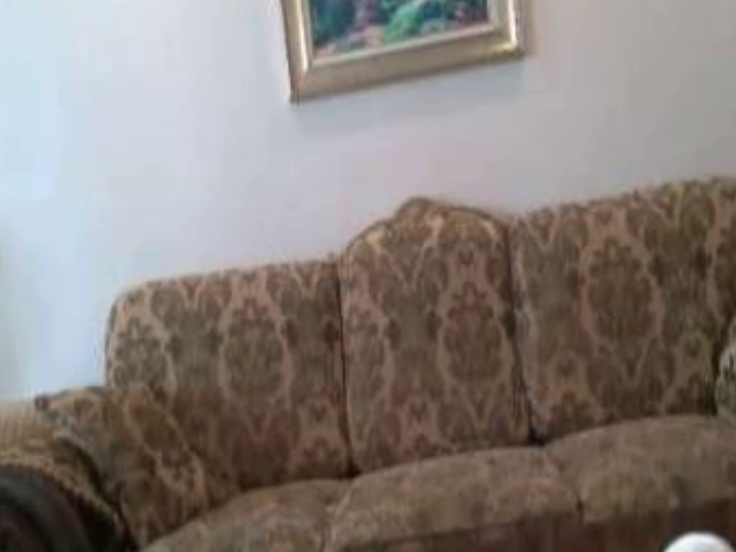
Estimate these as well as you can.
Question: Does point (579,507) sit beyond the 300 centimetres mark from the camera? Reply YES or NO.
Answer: NO

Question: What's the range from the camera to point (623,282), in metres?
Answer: 2.083 metres

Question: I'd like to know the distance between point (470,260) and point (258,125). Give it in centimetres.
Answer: 86.6 centimetres

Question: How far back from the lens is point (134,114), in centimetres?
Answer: 259.8 centimetres

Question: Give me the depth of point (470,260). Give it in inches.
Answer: 86.4 inches

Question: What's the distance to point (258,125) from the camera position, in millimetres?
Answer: 2558 millimetres

